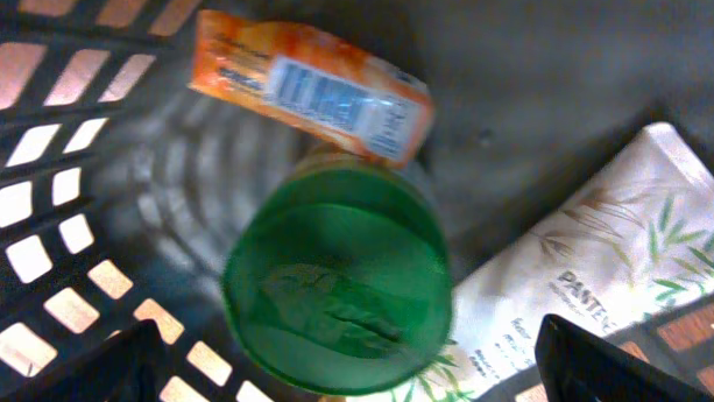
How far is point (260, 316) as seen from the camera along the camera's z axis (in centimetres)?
10.6

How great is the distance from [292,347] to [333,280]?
2.6 cm

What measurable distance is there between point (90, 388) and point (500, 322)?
145 millimetres

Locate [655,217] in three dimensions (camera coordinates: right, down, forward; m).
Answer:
(0.119, 0.007, 0.150)

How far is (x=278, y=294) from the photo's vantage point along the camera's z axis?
10.3 cm

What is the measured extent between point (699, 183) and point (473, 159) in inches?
3.42

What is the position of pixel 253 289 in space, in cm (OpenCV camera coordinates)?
(-2.9, 2.4, 10.4)

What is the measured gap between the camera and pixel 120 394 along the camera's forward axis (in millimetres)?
80

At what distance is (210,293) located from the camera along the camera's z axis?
0.699ft

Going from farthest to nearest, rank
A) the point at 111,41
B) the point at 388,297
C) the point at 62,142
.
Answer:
1. the point at 62,142
2. the point at 111,41
3. the point at 388,297

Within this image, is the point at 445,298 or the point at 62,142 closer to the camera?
the point at 445,298

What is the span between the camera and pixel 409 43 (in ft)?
0.50

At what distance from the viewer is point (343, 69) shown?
112mm

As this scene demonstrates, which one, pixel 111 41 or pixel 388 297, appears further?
pixel 111 41

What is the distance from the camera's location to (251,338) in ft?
0.36

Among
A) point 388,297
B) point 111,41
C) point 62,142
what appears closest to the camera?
point 388,297

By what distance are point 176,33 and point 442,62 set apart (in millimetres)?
105

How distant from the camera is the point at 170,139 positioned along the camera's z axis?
0.590 feet

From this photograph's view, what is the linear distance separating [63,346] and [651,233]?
0.25 metres

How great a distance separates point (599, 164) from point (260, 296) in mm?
149

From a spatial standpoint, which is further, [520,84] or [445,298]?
[520,84]

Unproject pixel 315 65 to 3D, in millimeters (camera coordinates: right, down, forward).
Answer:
(-12, -39, 110)

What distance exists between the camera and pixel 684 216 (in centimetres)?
15.0
